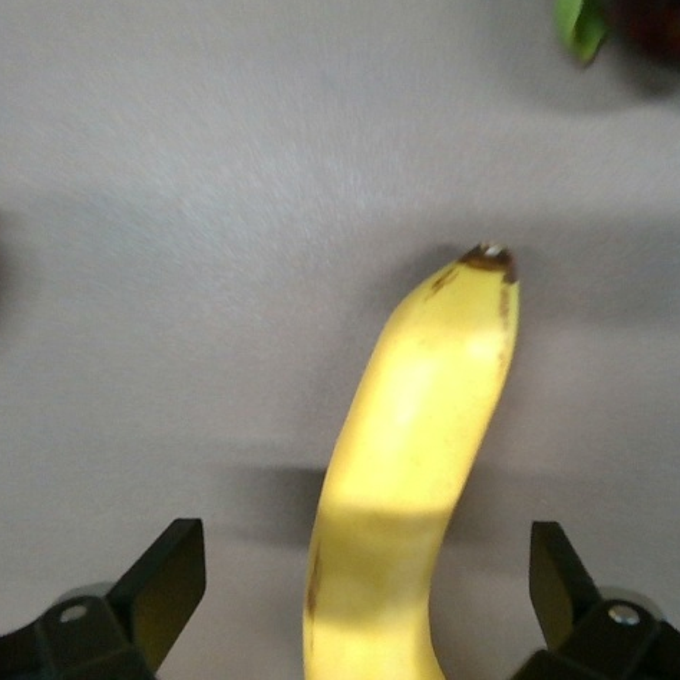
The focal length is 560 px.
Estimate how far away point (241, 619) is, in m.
0.195
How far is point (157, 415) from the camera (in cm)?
18.3
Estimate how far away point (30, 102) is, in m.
0.167
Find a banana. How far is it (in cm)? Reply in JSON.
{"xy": [433, 379], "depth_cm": 13.3}
